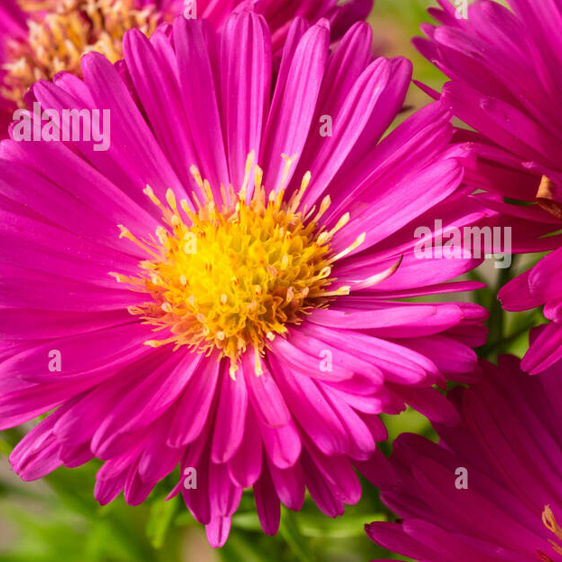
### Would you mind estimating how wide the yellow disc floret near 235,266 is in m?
I'd say 0.013 m.

